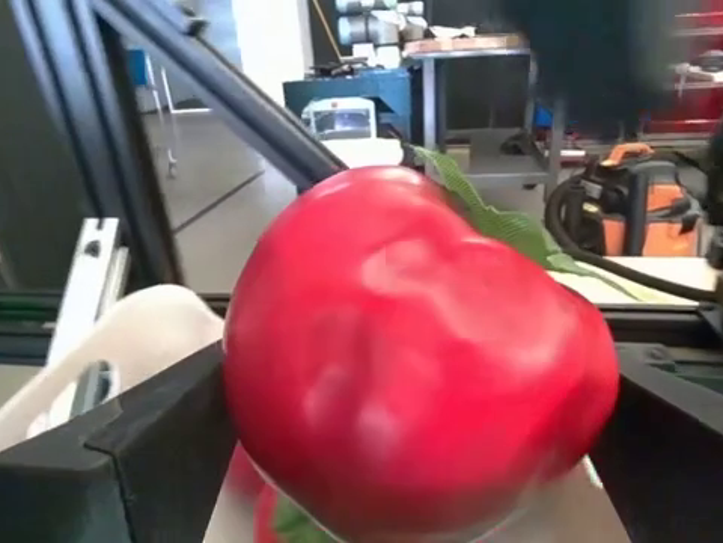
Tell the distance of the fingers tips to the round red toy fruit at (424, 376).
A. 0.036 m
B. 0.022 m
A. 0.036 m
